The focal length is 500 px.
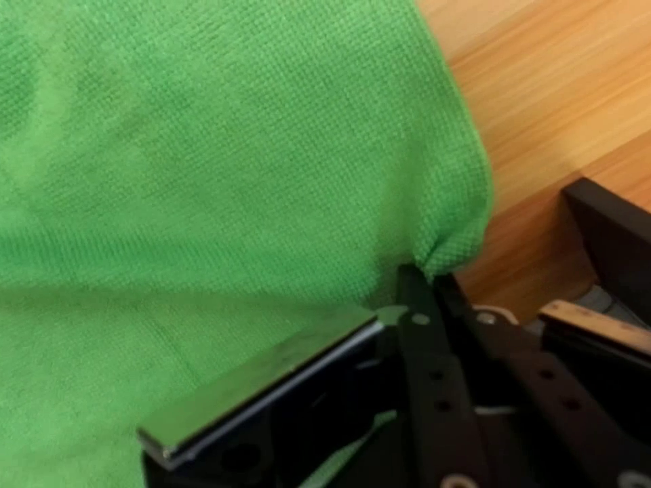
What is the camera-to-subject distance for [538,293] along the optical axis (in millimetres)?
198

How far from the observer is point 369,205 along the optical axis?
0.576ft

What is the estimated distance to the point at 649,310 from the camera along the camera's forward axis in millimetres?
160

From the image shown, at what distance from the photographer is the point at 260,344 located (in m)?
0.198

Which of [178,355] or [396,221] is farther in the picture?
[178,355]

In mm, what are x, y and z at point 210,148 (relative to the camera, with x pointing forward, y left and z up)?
(170, 39, 32)

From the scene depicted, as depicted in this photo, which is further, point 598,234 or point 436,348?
point 598,234

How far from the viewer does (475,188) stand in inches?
6.41

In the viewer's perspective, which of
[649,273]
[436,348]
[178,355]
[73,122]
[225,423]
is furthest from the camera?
[178,355]

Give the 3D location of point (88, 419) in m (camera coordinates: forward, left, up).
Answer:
(0.213, 0.099, -0.074)

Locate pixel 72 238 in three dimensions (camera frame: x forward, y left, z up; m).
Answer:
(0.182, 0.090, 0.002)

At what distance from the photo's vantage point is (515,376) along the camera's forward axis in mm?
96

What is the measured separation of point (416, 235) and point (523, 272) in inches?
2.18

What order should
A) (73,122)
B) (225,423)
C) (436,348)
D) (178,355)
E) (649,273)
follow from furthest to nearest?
(178,355)
(73,122)
(649,273)
(436,348)
(225,423)

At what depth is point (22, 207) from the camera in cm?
18.0

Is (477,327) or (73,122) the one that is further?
(73,122)

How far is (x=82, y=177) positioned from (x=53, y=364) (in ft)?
0.268

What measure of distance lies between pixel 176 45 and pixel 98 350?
12.0cm

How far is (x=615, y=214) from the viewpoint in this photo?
0.154 metres

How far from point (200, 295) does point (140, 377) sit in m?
0.046

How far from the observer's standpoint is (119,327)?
19.6cm

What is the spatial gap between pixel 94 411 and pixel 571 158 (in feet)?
0.703

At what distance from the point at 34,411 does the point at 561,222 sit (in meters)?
0.228
